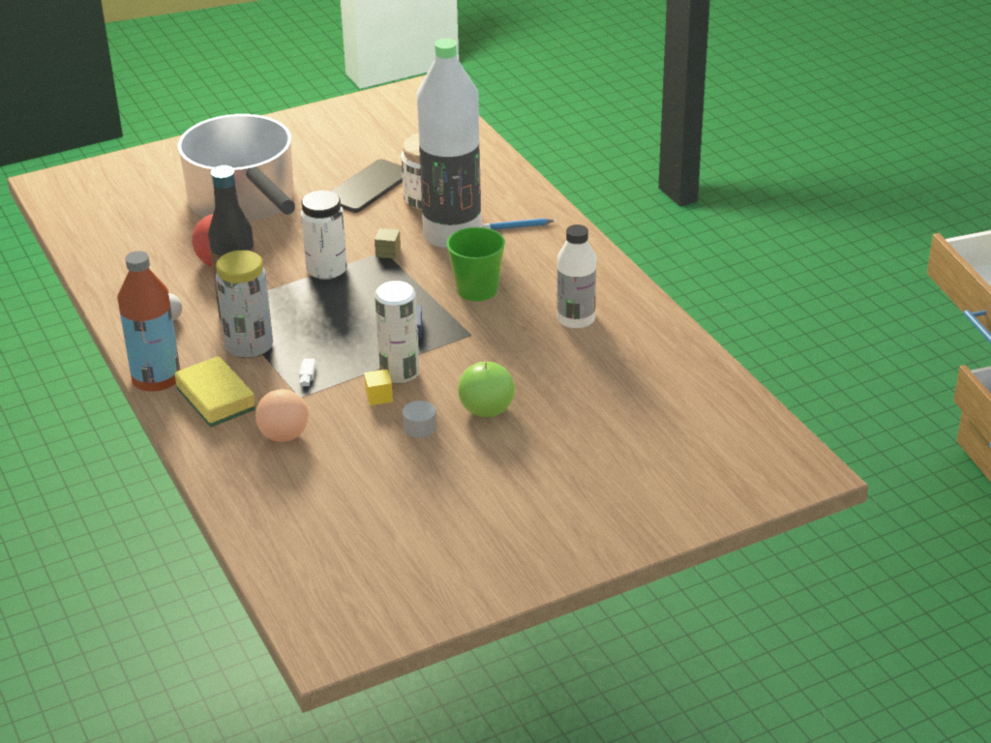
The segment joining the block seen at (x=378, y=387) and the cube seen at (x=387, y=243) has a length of 0.3 m.
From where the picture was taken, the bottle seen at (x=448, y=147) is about 2.5 m away.
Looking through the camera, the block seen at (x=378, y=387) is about 2.3 m away.
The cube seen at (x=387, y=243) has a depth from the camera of 2.6 m.
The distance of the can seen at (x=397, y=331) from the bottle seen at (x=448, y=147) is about 0.4 m.
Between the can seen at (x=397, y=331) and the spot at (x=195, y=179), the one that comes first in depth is the can seen at (x=397, y=331).
